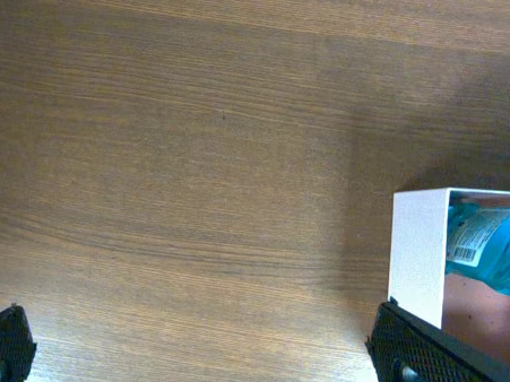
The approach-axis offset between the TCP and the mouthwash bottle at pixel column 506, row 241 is 16.0 cm.
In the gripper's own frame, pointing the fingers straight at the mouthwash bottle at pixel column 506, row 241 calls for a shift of 22.7 cm right and 7.9 cm down.
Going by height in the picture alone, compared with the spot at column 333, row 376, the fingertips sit higher.
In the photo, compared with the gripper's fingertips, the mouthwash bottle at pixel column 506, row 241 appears higher.
